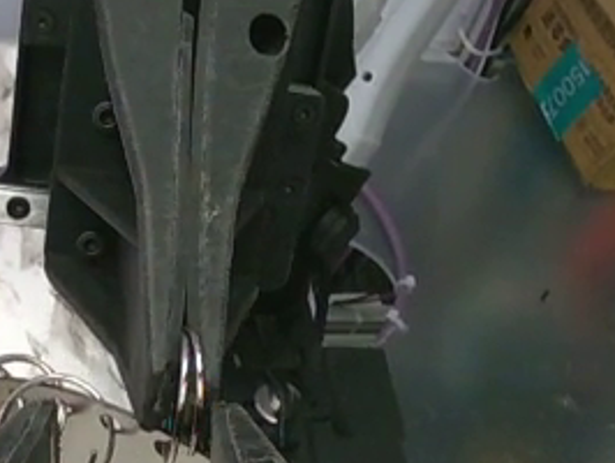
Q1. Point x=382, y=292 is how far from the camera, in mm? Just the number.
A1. 639

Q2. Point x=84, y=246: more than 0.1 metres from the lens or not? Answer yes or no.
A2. yes

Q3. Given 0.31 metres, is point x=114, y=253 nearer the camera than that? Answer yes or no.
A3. yes

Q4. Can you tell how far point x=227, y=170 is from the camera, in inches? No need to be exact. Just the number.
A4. 7

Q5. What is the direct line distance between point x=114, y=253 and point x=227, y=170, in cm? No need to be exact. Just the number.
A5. 5

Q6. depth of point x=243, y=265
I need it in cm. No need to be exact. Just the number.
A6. 21

